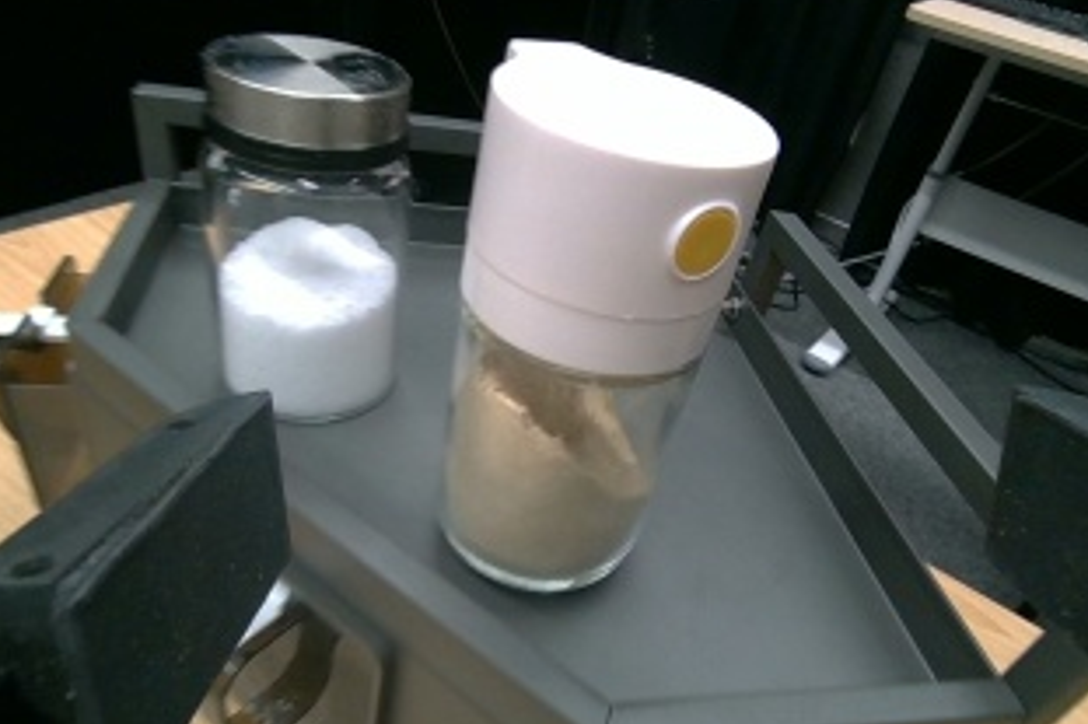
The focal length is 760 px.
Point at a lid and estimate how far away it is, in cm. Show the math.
Position in the image: (313, 96)
Endpoints: (208, 92), (407, 92)
Apparent size = 407 − 208 = 199 px
Real size ≈ 4.6 cm
Depth = focal length × real size ÷ apparent size = 760 × 4.6 ÷ 199 = 17.6 cm
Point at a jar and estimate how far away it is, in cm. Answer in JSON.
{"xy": [306, 176], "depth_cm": 18.4}
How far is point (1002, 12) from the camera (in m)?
1.469
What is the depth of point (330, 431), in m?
0.222
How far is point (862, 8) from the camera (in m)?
1.949
